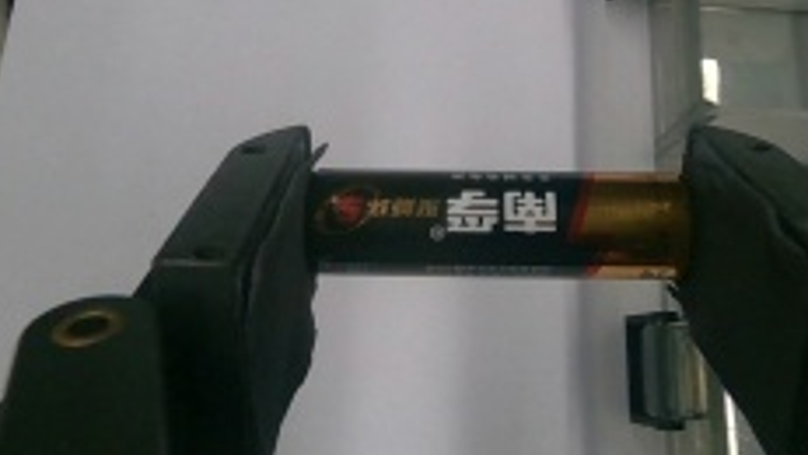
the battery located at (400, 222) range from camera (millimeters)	83
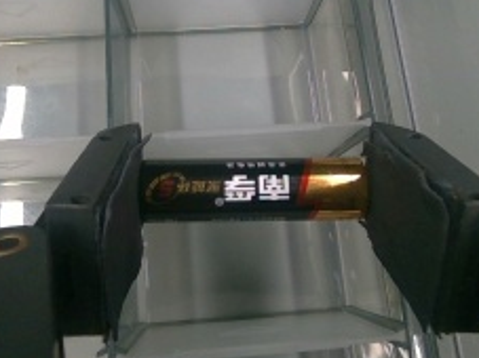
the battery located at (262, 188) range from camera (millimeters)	84
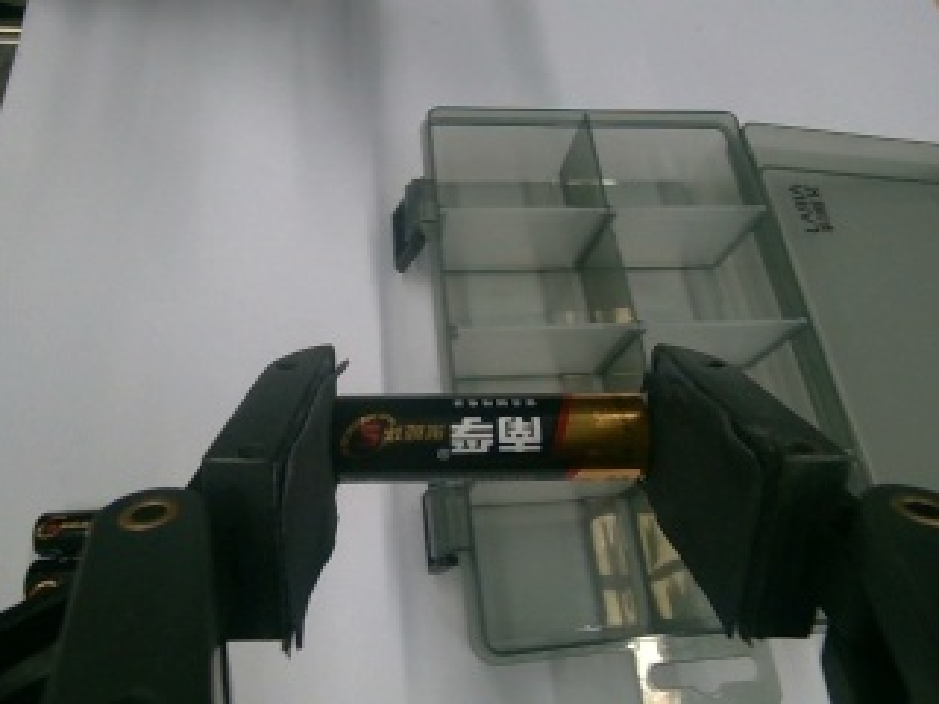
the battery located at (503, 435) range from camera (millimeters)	85
